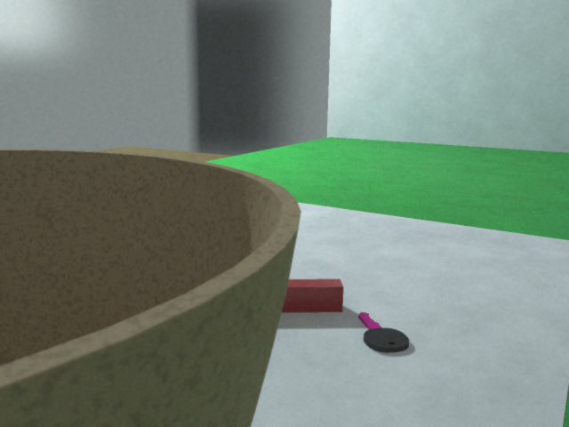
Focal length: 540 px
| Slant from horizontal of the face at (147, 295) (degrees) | 76° |
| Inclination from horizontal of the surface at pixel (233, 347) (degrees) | 81° |
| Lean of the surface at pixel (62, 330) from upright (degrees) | 16° |
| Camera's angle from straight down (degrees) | 76° |
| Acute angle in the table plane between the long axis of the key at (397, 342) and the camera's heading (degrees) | 14° |
